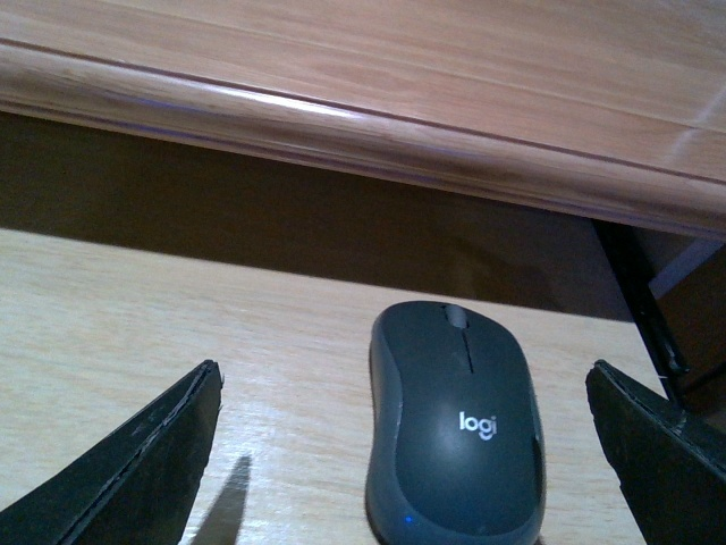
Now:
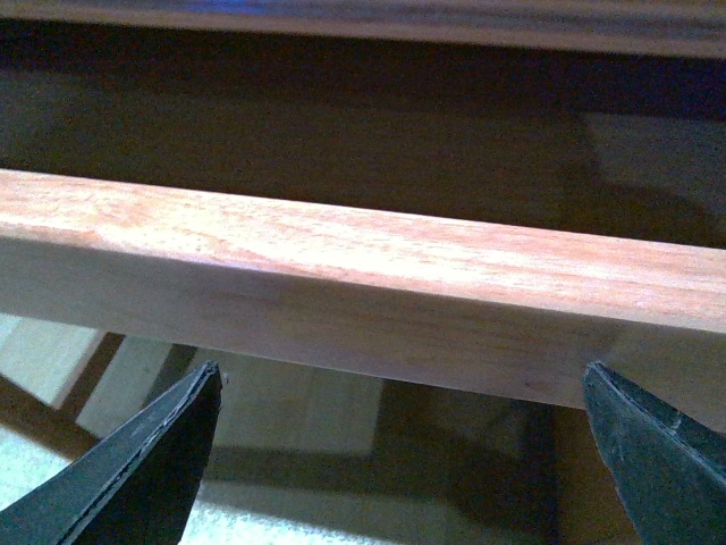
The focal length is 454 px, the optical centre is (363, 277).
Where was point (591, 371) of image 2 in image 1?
on the gripper
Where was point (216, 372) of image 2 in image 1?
on the gripper
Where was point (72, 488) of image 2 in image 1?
on the gripper
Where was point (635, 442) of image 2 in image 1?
on the gripper
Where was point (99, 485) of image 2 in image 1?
on the gripper
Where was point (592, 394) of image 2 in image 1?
on the gripper
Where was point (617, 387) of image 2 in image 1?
on the gripper
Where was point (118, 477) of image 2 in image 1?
on the gripper
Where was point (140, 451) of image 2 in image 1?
on the gripper
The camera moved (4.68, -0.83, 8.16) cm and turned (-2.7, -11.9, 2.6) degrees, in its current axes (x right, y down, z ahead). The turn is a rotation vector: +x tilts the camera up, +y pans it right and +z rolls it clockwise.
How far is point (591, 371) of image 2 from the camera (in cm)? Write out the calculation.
Match in image 1: it moves with the camera, so can't triangulate
Depth ≈ 10.2 cm
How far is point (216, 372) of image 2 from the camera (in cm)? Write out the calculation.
Match in image 1: it moves with the camera, so can't triangulate
Depth ≈ 9.7 cm
